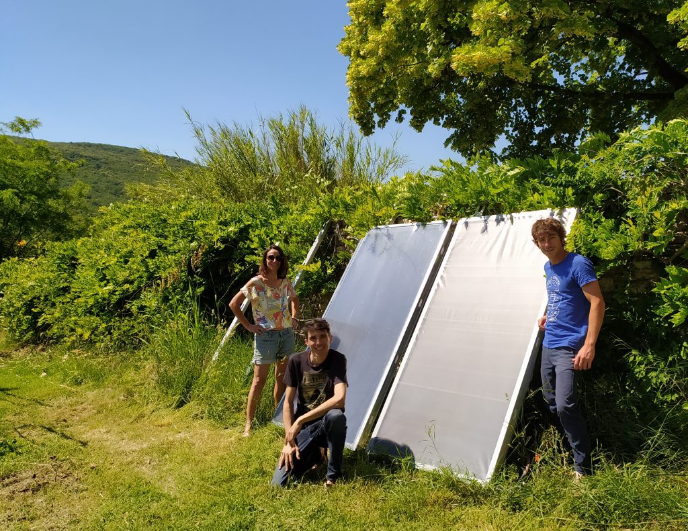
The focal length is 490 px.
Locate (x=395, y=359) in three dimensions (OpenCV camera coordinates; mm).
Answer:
(422, 772, 4004)

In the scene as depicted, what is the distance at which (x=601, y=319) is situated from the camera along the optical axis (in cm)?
296

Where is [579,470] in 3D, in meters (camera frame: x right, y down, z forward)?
(1.45, 1.27, 3.01)

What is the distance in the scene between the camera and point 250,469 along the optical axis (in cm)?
362

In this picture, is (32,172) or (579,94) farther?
(32,172)

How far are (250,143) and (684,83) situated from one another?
10.2 m

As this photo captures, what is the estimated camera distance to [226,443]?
4.17 meters

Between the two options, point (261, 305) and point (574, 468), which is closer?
point (574, 468)

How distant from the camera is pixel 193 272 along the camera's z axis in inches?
267

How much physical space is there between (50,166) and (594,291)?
88.5ft

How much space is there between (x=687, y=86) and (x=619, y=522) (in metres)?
8.49

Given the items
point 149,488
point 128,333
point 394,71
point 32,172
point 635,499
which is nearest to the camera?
point 635,499

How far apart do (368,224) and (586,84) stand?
381 inches

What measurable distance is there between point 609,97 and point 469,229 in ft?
30.7

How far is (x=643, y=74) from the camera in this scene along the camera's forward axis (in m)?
11.3

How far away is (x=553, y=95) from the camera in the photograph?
11875mm

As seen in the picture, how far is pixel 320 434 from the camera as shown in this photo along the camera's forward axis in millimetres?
3422

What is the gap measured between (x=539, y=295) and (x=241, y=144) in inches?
447

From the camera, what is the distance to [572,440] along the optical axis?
3.03m

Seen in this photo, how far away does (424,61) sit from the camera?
10.7 m

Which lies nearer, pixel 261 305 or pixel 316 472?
pixel 316 472

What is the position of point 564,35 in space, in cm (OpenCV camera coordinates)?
(440, -460, 976)

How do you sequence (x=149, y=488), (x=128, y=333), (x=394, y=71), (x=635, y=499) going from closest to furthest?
(x=635, y=499)
(x=149, y=488)
(x=128, y=333)
(x=394, y=71)
